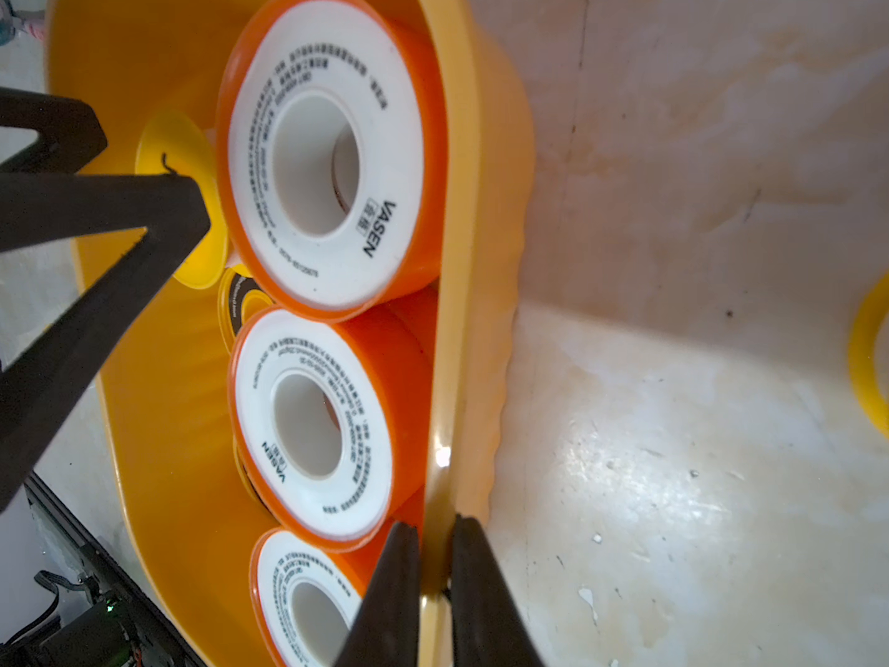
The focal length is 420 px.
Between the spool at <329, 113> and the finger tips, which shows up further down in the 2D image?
the finger tips

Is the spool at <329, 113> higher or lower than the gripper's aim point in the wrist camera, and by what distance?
3.2 inches up

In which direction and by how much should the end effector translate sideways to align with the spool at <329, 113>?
1.1 inches left

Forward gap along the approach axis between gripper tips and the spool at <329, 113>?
2.2 inches

